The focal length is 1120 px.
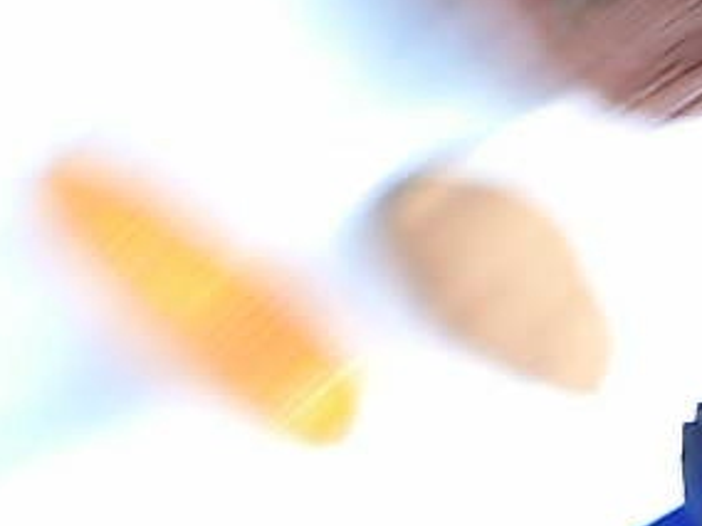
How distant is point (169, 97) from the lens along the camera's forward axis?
0.39 m

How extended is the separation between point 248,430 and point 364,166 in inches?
3.89

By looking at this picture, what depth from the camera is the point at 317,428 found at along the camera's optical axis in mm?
353

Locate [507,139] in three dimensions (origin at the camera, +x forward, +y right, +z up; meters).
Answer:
(0.395, 0.055, 0.044)

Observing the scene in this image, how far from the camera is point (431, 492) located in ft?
1.28

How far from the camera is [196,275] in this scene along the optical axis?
353 mm

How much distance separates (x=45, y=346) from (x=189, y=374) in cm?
4.9

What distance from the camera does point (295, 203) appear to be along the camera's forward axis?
38.4cm

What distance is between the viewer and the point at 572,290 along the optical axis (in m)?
0.38

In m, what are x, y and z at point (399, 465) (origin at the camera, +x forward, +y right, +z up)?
(0.390, 0.016, -0.070)

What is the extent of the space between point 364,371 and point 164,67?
12.6 cm

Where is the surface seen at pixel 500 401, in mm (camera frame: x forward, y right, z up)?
(393, 52, -48)

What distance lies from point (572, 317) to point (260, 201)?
0.11 meters

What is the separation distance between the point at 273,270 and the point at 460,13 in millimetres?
112

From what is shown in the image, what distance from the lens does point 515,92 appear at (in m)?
0.40

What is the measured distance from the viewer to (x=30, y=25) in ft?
1.26

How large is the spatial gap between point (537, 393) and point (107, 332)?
0.489 feet

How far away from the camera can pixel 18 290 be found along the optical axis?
0.37m
